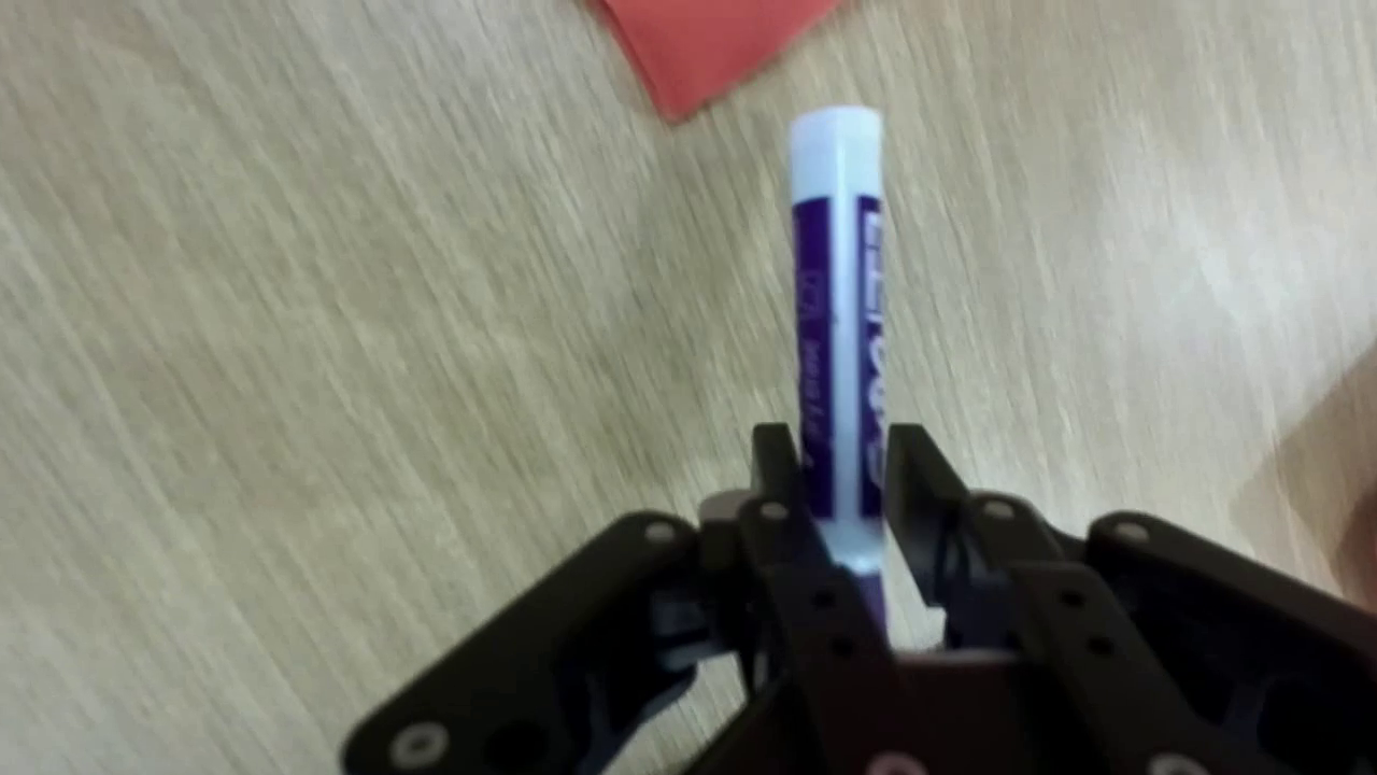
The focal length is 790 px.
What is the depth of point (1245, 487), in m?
0.22
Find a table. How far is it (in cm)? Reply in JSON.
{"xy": [378, 323], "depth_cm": 16.7}
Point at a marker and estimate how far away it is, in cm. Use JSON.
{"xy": [840, 323], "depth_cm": 14.4}
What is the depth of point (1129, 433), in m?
0.21
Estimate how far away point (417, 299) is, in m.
0.17
